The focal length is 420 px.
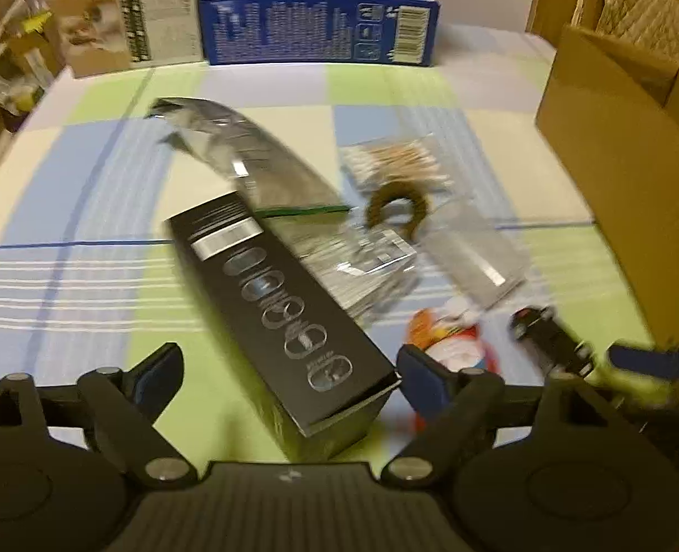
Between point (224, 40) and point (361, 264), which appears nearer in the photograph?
point (361, 264)

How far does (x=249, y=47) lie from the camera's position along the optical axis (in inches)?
16.85

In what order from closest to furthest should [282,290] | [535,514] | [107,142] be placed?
[535,514] → [282,290] → [107,142]

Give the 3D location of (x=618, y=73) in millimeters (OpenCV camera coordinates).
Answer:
(242, -163, 261)

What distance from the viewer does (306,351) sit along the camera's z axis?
15.8 centimetres

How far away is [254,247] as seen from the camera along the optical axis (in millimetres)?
187

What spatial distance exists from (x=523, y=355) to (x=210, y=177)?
0.898ft

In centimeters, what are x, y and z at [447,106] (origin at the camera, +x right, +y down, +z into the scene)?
(12.3, -18.3, 42.0)

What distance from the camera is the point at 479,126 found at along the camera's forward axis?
402 millimetres

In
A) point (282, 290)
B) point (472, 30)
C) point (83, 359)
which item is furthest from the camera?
point (472, 30)

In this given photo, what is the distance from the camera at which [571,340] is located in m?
0.236

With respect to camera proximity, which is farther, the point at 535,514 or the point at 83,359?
the point at 83,359

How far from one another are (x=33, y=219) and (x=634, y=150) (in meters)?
0.509

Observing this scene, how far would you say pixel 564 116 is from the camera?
0.358 meters

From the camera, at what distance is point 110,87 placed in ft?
1.327

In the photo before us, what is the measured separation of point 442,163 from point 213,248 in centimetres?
22.5

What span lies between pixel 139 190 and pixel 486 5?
33.33 inches

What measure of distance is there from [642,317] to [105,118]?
548 millimetres

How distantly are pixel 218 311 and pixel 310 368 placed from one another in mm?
46

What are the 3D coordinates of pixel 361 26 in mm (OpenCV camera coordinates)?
(32, -289, 423)

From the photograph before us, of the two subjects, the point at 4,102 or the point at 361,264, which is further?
the point at 4,102

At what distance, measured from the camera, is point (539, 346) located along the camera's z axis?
0.774 feet

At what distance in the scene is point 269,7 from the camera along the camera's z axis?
39.1 cm
